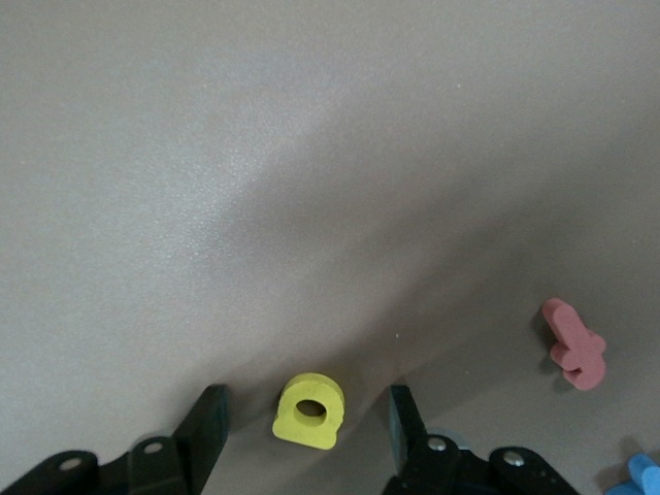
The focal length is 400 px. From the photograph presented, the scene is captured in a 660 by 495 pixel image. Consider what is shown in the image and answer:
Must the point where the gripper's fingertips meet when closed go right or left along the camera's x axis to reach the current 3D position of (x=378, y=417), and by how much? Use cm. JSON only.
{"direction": "right", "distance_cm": 2.8}

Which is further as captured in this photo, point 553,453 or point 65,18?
point 553,453

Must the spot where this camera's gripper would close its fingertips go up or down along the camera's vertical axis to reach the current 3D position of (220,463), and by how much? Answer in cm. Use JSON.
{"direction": "down", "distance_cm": 2.0}

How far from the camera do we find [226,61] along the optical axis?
135 mm

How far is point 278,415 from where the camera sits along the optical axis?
144 mm

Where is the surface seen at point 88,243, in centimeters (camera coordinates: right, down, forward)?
(-8.8, -0.3, 14.3)

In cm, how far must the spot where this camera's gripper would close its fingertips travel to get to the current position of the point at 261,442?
2.4

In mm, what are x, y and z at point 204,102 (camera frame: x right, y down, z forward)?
(-44, -51, 136)

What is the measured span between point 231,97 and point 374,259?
7.5 centimetres

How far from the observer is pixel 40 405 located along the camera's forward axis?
0.493 feet

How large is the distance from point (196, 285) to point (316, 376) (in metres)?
0.055

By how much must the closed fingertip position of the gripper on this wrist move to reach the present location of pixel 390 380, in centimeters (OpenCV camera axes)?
(3.2, -1.4, -1.5)

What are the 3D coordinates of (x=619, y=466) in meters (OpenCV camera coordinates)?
(0.111, 0.083, 0.154)

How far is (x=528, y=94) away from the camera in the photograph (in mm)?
136

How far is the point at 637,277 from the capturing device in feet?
0.473

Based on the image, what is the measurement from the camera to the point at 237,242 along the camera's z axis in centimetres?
14.2

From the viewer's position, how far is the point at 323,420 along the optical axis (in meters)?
0.147

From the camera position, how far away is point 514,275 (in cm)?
14.4

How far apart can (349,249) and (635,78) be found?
0.114 m

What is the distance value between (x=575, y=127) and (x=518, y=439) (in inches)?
4.62

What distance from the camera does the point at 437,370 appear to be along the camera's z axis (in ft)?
0.488

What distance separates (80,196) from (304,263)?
8.3 centimetres

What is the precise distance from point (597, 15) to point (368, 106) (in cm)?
8.2
